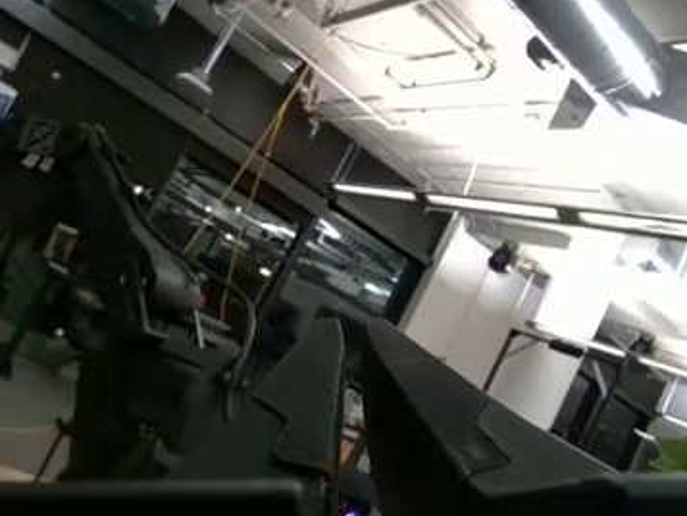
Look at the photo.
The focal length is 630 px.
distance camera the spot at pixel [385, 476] 8.8 centimetres
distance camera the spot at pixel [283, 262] 431.8 centimetres
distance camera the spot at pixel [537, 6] 213.8 centimetres
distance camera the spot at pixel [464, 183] 426.8 centimetres
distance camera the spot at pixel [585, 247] 410.3 centimetres
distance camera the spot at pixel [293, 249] 432.4 centimetres
